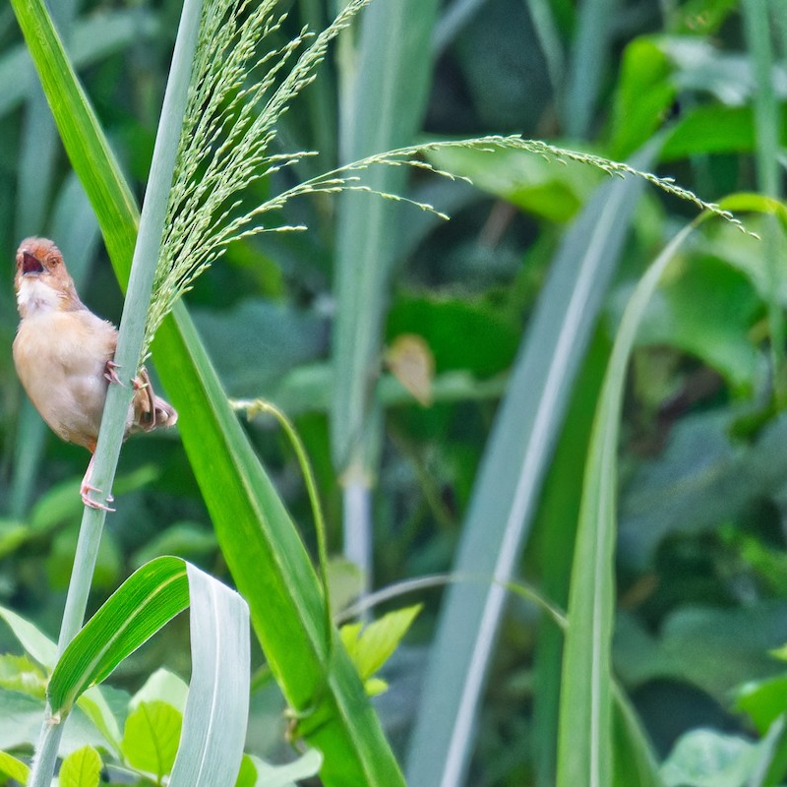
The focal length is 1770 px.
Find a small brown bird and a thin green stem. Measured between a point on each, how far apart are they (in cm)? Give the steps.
Small brown bird: pixel (72, 358), depth ≈ 62.3 cm
Thin green stem: pixel (308, 484), depth ≈ 59.7 cm
Offset across the image ≈ 9.2 cm
Depth offset = 62.3 − 59.7 = 2.6 cm
Distance = √(offset across the image² + depth offset²) = √(9.2² + 2.6²) = 9.6 cm
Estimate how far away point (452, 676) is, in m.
0.711
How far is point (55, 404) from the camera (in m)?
0.633
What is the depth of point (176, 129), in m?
0.498
